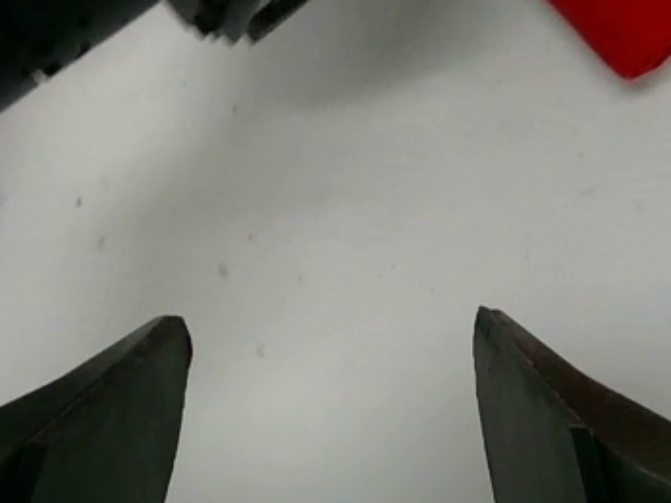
Operator: Of the two, the spot at pixel (652,251) and the spot at pixel (172,293), which one is farther back?
[A] the spot at pixel (652,251)
[B] the spot at pixel (172,293)
Robot: [B] the spot at pixel (172,293)
Operator: distance the spot at pixel (87,176) and the spot at pixel (299,172)
[A] 15 mm
[B] 68 mm
[C] 32 mm
[D] 145 mm
Robot: [D] 145 mm
Operator: Between the spot at pixel (299,172) and the spot at pixel (87,176), what's closest to the camera?
[A] the spot at pixel (87,176)
[B] the spot at pixel (299,172)
Robot: [B] the spot at pixel (299,172)
Operator: Does the spot at pixel (643,394) lie farther from the camera than the spot at pixel (189,83)?
[A] No
[B] Yes
Robot: [A] No
Operator: Give me the direct distance from the spot at pixel (189,83) to the spot at pixel (652,251).
[A] 123 mm
[B] 66 mm
[C] 231 mm
[D] 432 mm
Robot: [C] 231 mm
